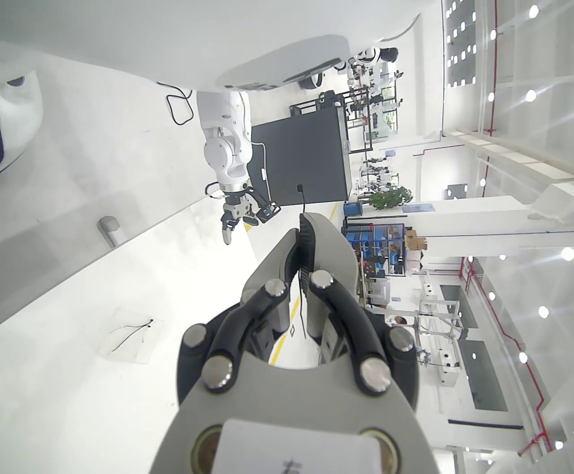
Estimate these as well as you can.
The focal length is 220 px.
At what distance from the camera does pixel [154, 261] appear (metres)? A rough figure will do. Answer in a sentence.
The z-distance from the camera to pixel [154, 261] is 0.5 metres.
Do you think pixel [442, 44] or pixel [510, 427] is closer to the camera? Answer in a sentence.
Comparing pixel [442, 44] with pixel [510, 427], the nearer to the camera is pixel [510, 427].
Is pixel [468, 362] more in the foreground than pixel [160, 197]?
No.
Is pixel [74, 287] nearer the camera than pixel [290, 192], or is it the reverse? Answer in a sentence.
Of pixel [74, 287] and pixel [290, 192], the camera is closer to pixel [74, 287].
